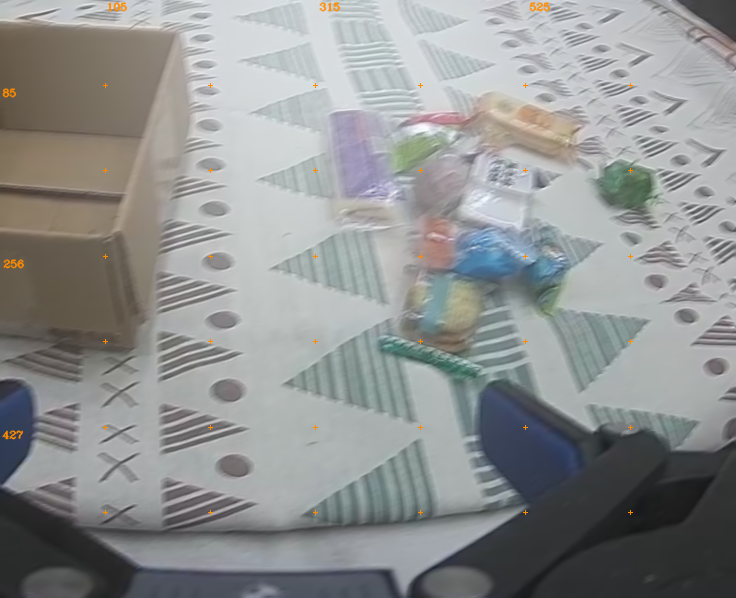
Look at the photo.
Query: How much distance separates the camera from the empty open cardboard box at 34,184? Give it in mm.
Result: 427mm
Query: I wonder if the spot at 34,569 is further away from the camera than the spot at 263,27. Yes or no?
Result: no
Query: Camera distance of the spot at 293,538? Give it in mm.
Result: 342mm
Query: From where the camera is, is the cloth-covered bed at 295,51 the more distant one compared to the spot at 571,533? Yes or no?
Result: yes
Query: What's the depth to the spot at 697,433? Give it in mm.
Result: 403mm
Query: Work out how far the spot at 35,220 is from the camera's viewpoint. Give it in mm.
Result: 415mm
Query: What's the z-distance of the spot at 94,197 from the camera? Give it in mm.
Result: 435mm
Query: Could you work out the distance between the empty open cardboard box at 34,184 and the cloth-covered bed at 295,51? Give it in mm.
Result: 294mm
